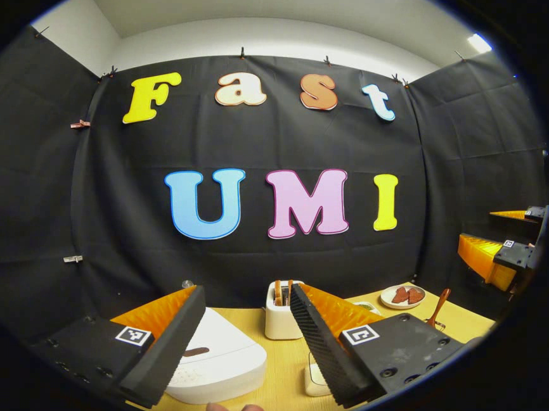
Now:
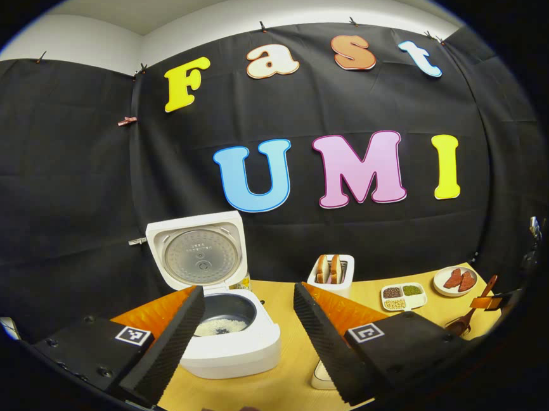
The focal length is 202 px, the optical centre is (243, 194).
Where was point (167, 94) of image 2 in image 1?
[129, 103]
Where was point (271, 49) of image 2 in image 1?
[244, 77]
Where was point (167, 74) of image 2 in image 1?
[134, 83]
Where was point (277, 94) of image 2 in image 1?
[240, 124]
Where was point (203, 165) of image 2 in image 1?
[152, 186]
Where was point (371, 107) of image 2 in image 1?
[324, 146]
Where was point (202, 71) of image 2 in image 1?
[171, 87]
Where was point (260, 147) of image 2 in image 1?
[215, 175]
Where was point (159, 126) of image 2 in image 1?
[112, 136]
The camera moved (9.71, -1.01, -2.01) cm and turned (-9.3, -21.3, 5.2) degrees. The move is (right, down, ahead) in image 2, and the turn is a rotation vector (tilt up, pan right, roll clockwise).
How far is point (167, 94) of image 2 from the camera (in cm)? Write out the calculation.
In image 1: (129, 103)
Lens distortion: too large to triangulate
Depth ≈ 89.3 cm
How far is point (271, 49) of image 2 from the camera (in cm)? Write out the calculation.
In image 1: (244, 77)
Lens distortion: too large to triangulate
Depth ≈ 68.9 cm
